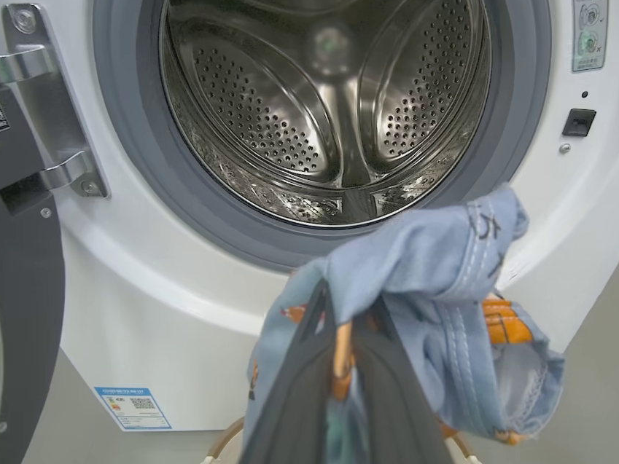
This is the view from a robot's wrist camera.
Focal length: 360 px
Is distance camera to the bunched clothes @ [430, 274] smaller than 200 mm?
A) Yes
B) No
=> A)
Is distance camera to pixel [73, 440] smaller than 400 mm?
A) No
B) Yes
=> A)
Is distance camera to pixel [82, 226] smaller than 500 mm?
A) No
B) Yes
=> B)
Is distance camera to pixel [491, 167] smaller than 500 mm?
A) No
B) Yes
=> B)
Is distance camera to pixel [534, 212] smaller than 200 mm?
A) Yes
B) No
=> B)
